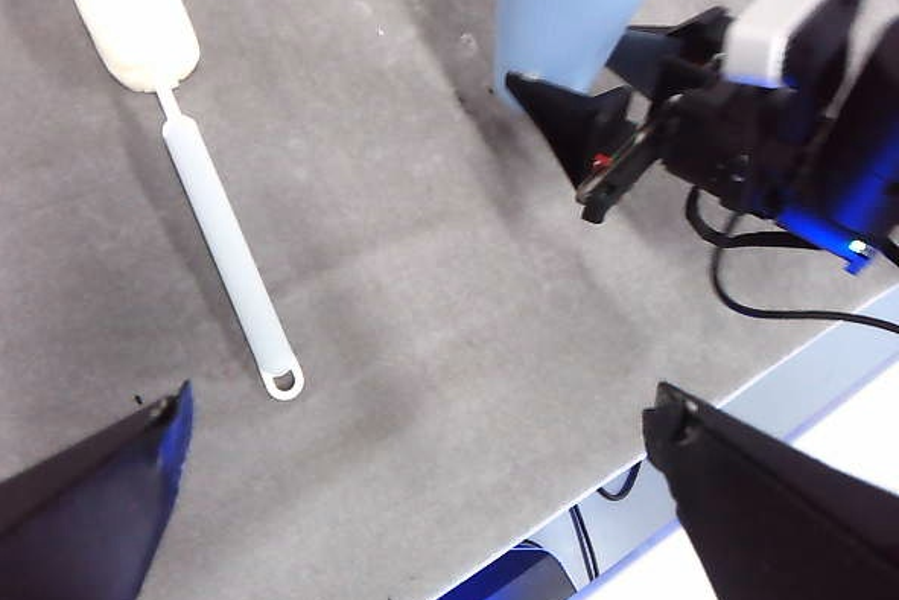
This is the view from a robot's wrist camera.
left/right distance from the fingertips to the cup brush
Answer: Left by 105 millimetres
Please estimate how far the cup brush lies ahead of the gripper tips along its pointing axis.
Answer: 230 millimetres
